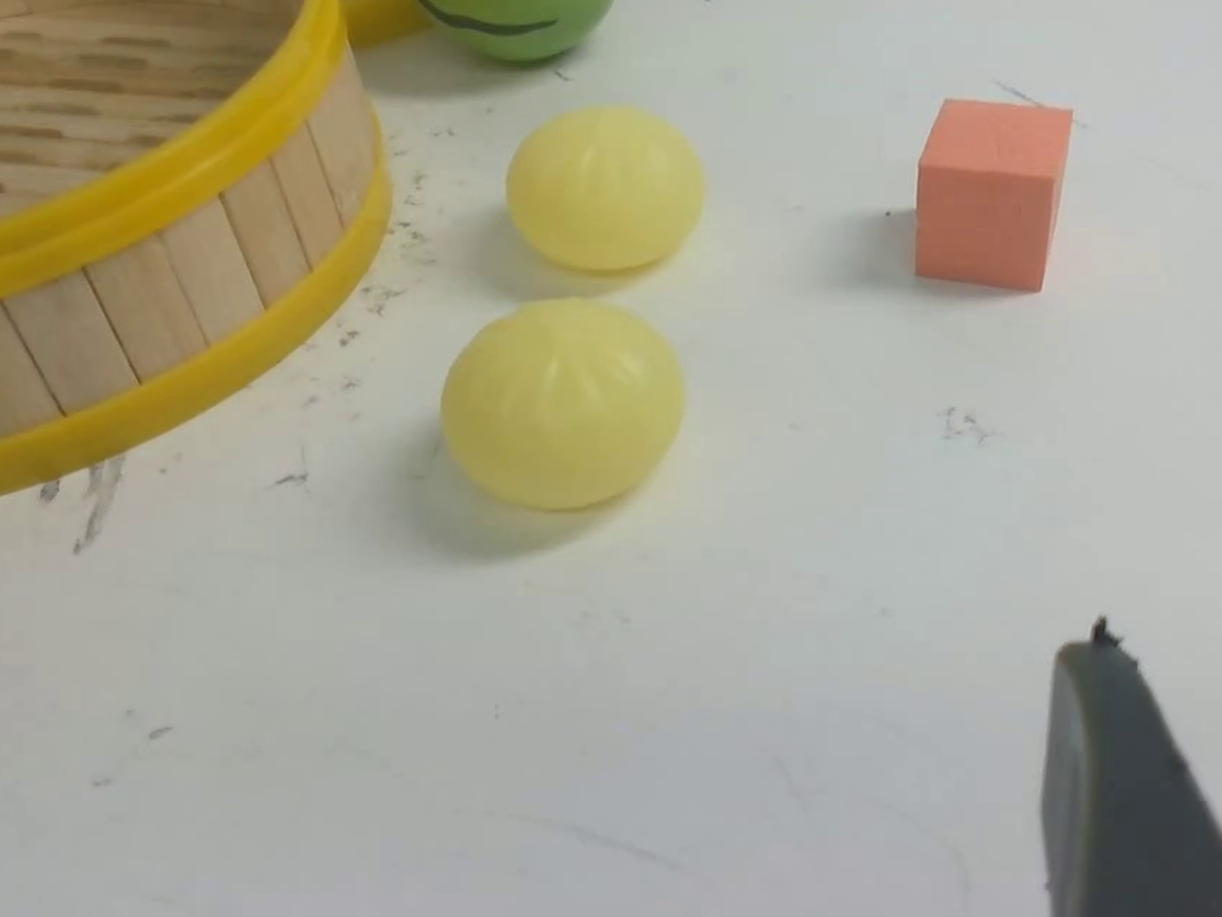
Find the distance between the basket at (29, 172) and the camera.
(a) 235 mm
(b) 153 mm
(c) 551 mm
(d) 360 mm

d

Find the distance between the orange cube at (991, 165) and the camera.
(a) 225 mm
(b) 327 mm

b

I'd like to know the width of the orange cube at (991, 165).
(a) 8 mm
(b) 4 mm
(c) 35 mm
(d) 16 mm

c

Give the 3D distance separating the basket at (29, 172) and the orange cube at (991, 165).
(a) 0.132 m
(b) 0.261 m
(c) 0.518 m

b

